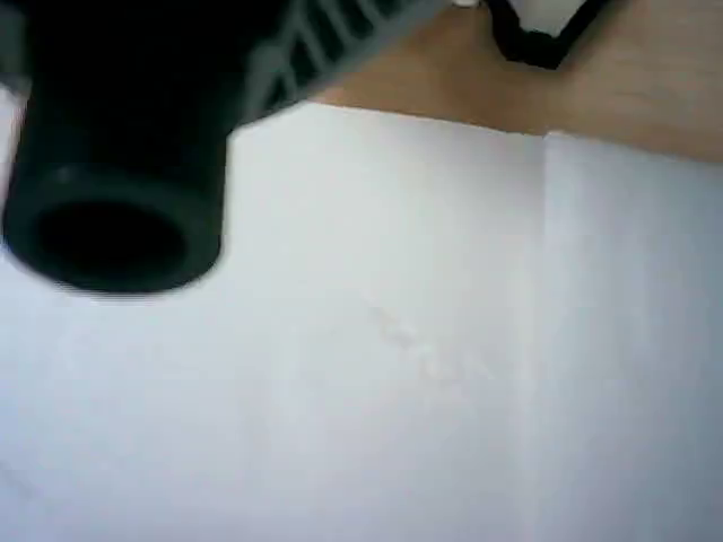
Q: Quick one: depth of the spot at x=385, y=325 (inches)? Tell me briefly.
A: Around 8.8in.
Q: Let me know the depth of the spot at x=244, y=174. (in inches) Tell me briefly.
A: Depth: 8.0in.
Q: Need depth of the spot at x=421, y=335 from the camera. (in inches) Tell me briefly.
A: 8.9in.
